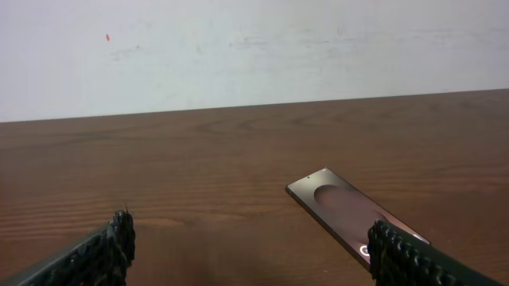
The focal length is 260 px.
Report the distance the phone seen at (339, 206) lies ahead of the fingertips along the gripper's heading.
7.2 inches

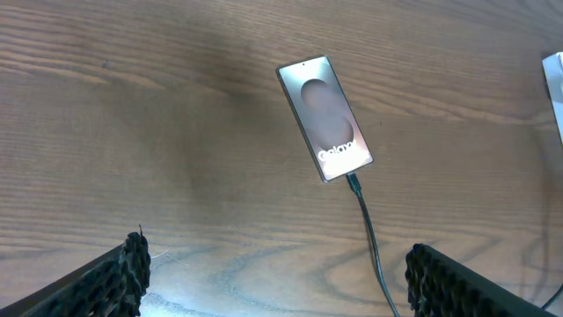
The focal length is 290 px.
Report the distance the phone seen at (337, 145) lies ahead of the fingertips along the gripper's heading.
10.7 inches

